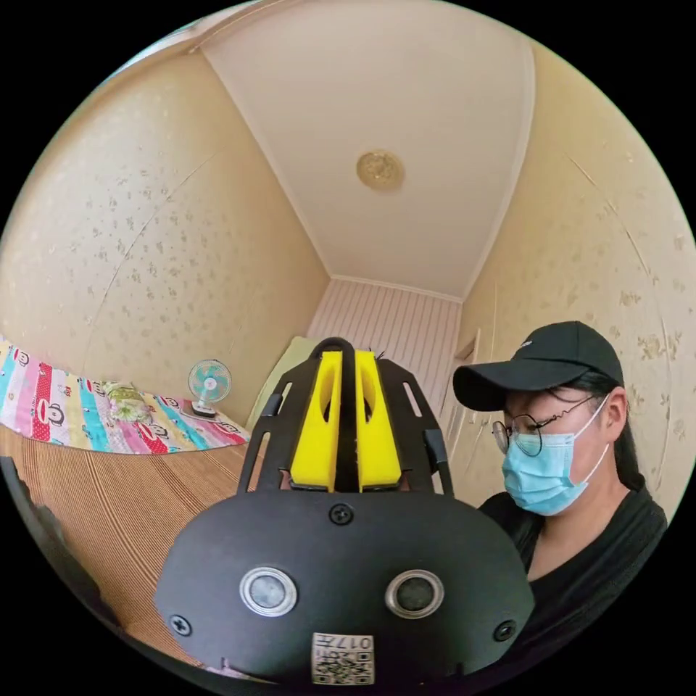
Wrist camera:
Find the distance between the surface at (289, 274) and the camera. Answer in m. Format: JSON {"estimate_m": 2.507}
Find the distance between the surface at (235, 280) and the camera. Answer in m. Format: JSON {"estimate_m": 1.771}
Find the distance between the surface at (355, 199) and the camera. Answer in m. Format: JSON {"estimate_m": 1.888}
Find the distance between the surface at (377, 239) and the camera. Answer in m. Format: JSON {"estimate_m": 2.400}
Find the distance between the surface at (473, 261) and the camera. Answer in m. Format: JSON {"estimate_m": 2.111}
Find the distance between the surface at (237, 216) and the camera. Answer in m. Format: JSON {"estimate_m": 1.541}
